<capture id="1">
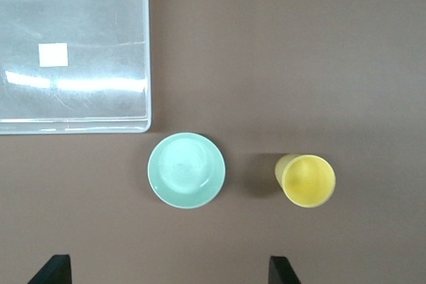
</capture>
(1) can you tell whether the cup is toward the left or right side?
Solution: Right.
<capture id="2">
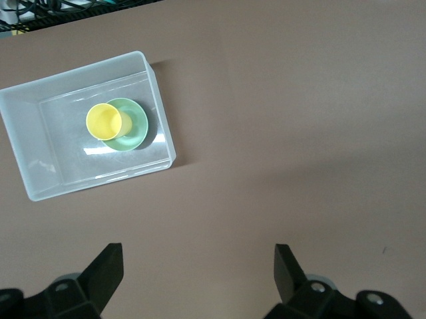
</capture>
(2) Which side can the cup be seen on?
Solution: Left.
